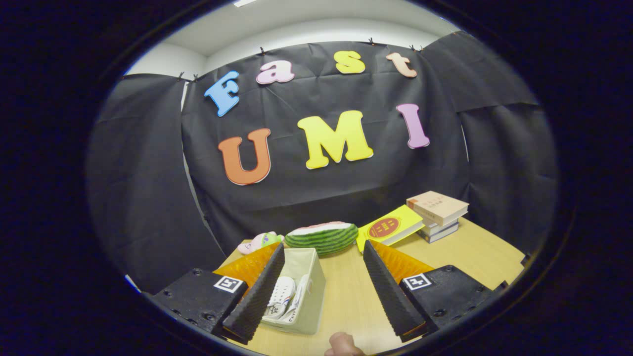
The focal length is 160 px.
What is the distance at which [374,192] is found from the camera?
0.79 metres

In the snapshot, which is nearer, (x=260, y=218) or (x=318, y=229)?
(x=318, y=229)

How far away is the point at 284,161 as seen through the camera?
2.623 feet

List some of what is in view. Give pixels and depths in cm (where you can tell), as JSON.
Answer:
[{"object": "yellow book", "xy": [390, 226], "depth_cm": 54.5}, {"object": "pale beige storage box", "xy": [307, 296], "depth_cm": 24.3}, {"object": "small pink-and-green plush", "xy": [259, 242], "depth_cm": 56.0}, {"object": "watermelon-slice toy", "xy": [322, 238], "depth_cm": 54.3}, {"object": "wooden table", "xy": [465, 252]}]

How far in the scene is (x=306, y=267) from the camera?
376 millimetres

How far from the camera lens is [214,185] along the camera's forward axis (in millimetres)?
820

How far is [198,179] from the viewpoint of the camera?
81.1cm

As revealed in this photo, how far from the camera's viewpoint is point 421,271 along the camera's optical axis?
0.07m

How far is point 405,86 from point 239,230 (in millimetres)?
1450

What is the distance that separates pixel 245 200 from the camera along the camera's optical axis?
2.707 ft

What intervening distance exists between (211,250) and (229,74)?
136.5cm

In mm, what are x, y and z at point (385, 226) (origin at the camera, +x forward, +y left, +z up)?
(566, -253, -211)

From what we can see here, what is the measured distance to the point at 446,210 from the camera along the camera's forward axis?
1.409 feet

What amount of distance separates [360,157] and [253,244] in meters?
0.68

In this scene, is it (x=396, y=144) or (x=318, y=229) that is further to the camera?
(x=396, y=144)

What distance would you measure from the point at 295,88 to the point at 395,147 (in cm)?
65.7

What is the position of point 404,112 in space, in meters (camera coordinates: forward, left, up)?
(0.712, -0.457, 0.425)
